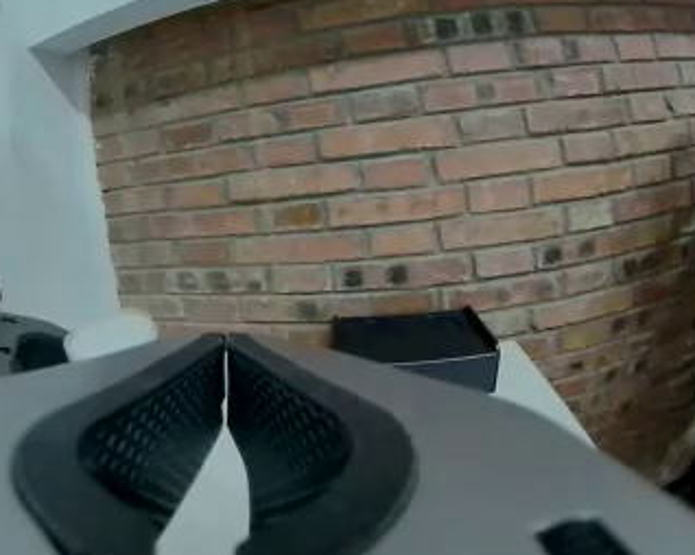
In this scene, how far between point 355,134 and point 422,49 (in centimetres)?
19.0

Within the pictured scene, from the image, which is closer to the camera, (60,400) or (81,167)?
(60,400)

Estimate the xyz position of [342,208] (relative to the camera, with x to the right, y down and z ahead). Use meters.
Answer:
(-0.007, -0.117, 0.573)

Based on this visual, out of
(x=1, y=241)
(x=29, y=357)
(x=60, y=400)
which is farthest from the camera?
(x=1, y=241)

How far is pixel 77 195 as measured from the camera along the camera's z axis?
49.2 cm

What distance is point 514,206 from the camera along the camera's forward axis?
0.582 m

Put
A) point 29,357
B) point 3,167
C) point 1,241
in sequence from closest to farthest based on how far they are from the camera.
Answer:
point 29,357
point 3,167
point 1,241

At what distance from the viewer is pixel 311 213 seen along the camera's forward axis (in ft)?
1.882

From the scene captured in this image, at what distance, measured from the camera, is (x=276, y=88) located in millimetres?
499

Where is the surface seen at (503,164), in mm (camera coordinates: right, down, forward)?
(277, -176, 559)

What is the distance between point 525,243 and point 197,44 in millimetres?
706

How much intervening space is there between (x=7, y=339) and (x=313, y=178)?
19.50 inches

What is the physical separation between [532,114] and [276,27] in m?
0.477

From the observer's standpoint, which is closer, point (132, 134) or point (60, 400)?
point (60, 400)

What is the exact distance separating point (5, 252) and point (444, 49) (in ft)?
2.772

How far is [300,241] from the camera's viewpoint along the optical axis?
590mm

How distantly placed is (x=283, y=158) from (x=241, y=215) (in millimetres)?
130

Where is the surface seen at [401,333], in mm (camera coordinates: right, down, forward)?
(88, 91, 579)

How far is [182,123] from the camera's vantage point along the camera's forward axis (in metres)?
0.510

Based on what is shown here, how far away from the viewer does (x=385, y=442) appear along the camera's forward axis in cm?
7.0

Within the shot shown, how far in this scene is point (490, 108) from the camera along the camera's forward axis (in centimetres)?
52.9

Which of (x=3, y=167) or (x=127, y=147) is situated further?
(x=127, y=147)

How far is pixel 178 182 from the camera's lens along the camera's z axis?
54.8cm
